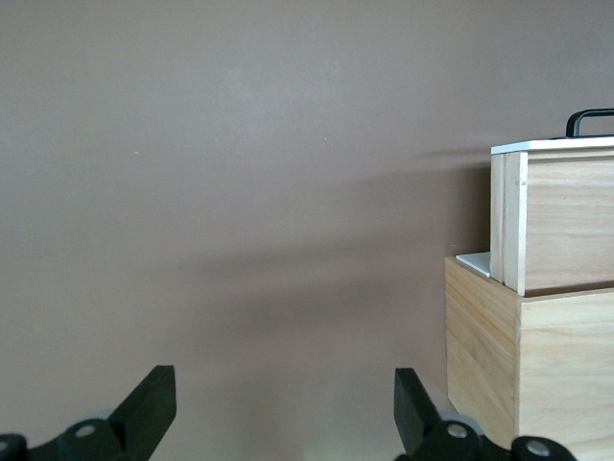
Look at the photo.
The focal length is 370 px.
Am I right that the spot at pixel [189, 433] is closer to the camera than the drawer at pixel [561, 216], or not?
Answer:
no
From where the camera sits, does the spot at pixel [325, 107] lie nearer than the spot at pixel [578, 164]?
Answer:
no
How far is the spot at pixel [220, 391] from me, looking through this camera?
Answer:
about 63.7 centimeters
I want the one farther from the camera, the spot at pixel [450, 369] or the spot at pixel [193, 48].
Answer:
the spot at pixel [450, 369]
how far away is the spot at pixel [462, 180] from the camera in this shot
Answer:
about 59.8 centimeters
